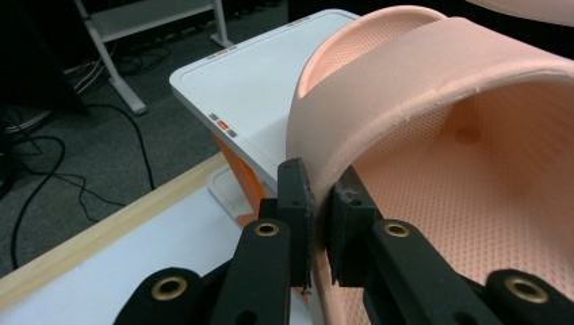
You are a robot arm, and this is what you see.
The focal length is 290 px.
distance from camera to the slipper at (439, 136)?
1) 72 mm 2) 307 mm 3) 116 mm 4) 189 mm
Answer:
4)
Which is at a greater distance from the camera, the point at (316, 249) or the point at (141, 240)?
1) the point at (141, 240) 2) the point at (316, 249)
Answer:
1)
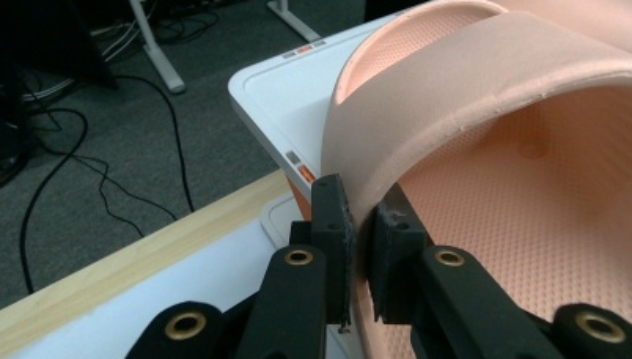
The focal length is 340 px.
distance from camera to the point at (257, 225)?
1) 355 mm 2) 214 mm
Answer:
1)
Which is at a greater distance from the camera, the slipper at (532, 196) or the point at (521, 88)?
1) the point at (521, 88) 2) the slipper at (532, 196)
Answer:
2)
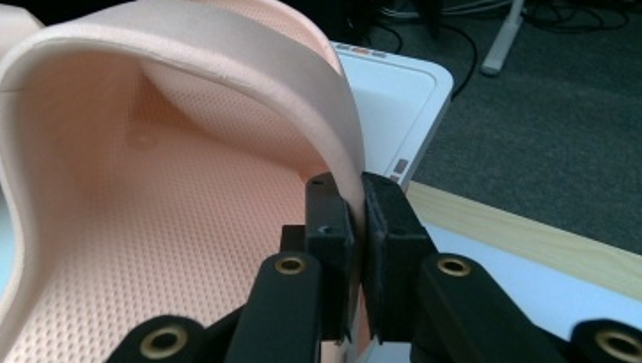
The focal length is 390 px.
distance from camera to the point at (488, 34)?
1) 791 mm 2) 1681 mm 3) 1153 mm
Answer:
2)
Which is at a greater distance from the camera, the point at (311, 259) or the point at (444, 98)?
1) the point at (311, 259) 2) the point at (444, 98)
Answer:
2)
